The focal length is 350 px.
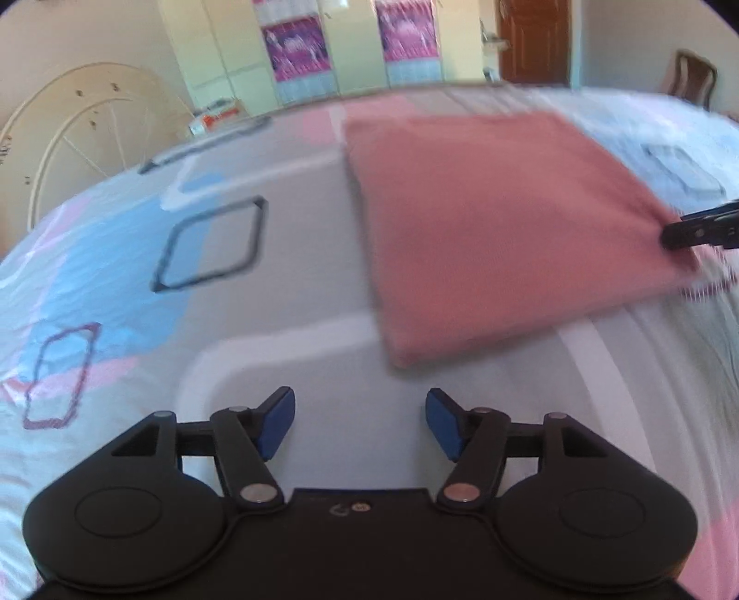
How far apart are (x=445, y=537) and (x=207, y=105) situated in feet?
9.17

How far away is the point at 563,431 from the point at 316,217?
0.26m

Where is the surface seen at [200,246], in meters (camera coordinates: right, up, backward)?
(-0.157, 0.065, -0.298)

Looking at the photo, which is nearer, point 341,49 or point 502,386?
point 502,386

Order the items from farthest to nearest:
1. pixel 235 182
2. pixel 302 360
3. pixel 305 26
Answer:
pixel 305 26 > pixel 235 182 > pixel 302 360

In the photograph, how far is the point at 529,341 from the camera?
18.6cm

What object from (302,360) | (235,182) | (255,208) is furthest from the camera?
(235,182)

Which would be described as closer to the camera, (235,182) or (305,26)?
(235,182)

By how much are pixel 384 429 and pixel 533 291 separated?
0.12m

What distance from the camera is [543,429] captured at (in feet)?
0.28

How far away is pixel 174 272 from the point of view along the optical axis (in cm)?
28.0

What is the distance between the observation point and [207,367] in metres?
0.21

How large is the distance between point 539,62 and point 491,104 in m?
3.21

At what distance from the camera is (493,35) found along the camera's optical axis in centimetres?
207.4

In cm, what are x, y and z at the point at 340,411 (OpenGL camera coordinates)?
(-1.3, -5.3, -17.9)

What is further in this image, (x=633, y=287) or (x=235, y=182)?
(x=235, y=182)

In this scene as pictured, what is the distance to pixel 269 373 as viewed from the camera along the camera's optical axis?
0.20 meters

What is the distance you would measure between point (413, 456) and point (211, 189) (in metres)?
0.37

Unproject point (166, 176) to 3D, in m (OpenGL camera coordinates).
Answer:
(-0.314, 0.218, -0.446)

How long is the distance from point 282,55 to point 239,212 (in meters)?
2.35

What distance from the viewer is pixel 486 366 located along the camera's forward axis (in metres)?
0.18

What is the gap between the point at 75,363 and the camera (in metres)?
0.23

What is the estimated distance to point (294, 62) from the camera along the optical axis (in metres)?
1.91
